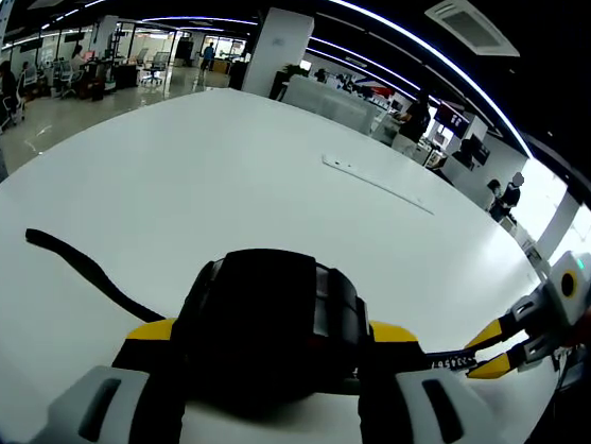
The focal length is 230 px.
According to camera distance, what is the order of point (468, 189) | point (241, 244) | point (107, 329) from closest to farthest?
point (107, 329) → point (241, 244) → point (468, 189)

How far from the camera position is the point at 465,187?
4.927ft

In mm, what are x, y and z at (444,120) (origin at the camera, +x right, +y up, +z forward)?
(2408, 1602, 2731)

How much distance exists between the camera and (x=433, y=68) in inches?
141.02

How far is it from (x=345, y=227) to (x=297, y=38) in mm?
5347

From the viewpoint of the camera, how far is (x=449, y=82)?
363.3 centimetres

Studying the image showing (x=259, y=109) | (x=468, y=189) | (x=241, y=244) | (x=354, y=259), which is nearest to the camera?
(x=241, y=244)

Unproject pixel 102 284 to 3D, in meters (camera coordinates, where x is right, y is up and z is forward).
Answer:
(-0.136, -0.045, 0.110)

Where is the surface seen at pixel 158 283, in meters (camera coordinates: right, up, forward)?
(-0.097, -0.044, 0.134)

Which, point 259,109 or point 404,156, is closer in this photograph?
point 259,109

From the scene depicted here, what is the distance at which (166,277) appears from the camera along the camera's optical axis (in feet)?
0.457

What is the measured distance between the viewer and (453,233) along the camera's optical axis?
0.433 meters

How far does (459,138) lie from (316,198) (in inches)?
153.73

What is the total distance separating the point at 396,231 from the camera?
0.321 meters

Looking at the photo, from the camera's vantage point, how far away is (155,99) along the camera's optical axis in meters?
2.645

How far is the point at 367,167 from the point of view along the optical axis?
0.523 meters

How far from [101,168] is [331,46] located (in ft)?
21.097

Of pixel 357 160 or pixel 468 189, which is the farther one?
pixel 468 189

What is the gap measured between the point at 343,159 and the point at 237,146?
0.249 metres

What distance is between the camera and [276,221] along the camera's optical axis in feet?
0.773

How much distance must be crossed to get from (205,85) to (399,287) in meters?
5.005

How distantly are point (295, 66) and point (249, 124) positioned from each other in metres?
3.273

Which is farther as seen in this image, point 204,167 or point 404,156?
point 404,156
